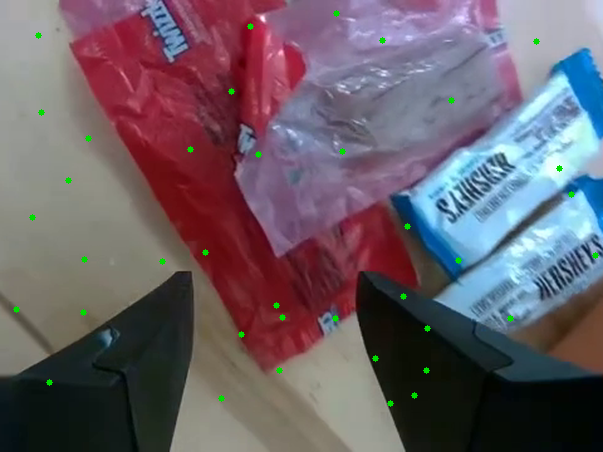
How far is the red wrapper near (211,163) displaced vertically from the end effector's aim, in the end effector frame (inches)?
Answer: up by 1.2 inches
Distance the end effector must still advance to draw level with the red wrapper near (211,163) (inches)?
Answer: 0.7 inches
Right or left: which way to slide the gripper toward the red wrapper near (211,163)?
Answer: left
